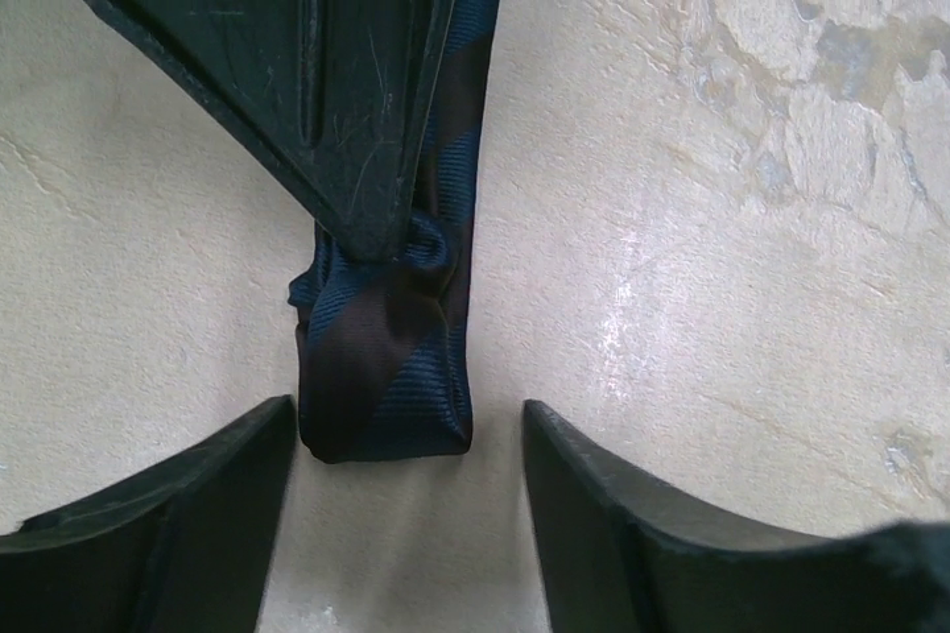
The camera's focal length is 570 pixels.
The striped necktie at column 383, row 310 closer than 2 cm to the fingertips? Yes or no?
Answer:
No.
